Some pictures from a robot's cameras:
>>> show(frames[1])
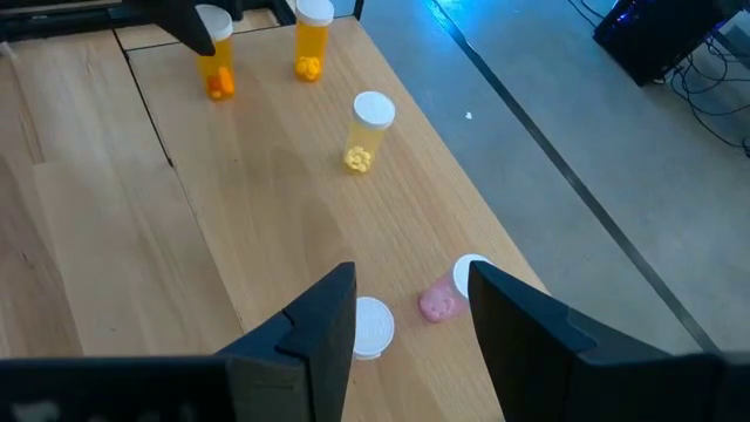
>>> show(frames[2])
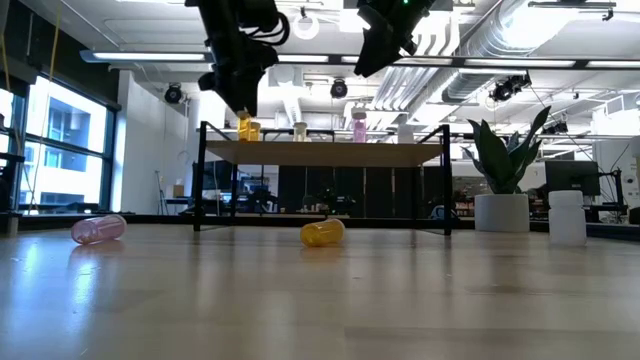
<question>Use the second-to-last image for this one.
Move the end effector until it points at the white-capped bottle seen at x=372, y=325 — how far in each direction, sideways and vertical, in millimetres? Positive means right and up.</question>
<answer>(-16, -53)</answer>
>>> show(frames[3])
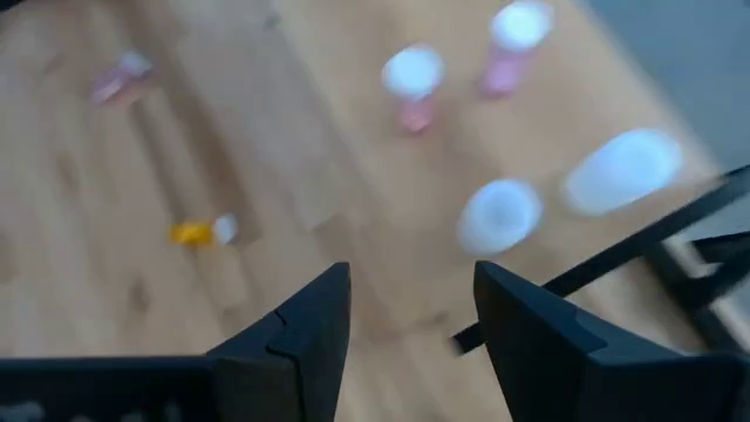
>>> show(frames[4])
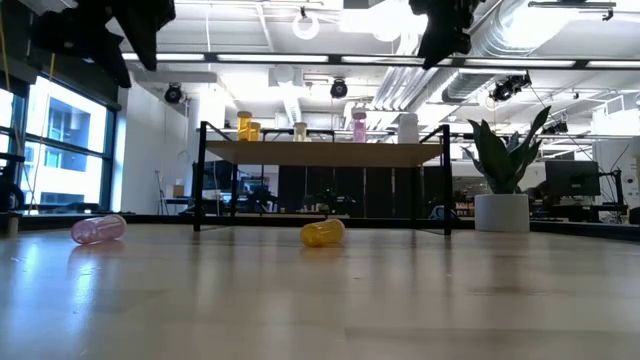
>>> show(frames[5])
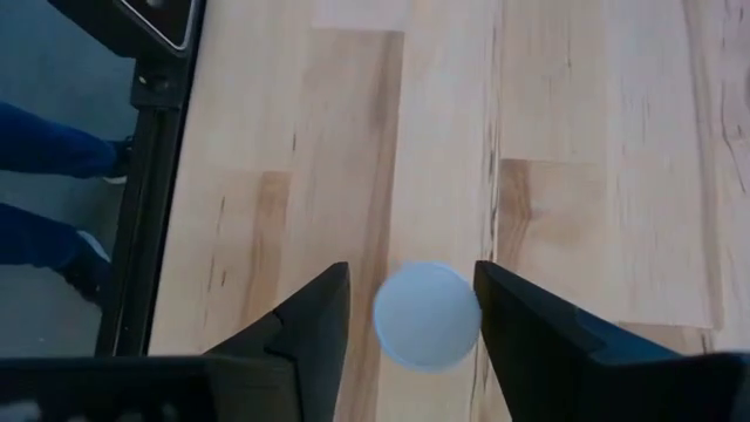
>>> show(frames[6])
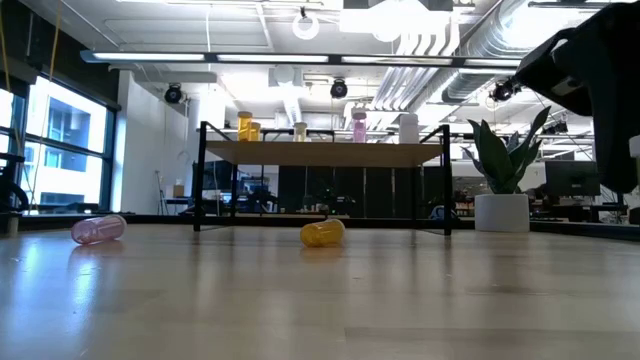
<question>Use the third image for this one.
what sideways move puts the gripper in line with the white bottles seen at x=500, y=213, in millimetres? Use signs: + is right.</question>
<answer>44</answer>
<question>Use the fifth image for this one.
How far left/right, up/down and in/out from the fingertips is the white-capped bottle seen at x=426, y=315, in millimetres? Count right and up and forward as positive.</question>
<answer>(0, -1, -17)</answer>
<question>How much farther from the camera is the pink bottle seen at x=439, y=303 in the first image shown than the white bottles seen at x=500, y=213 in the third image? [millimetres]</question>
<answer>59</answer>
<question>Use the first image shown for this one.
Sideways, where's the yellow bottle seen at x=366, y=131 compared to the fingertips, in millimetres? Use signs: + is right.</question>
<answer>-22</answer>
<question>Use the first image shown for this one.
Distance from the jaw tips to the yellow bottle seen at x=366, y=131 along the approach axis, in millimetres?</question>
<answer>146</answer>
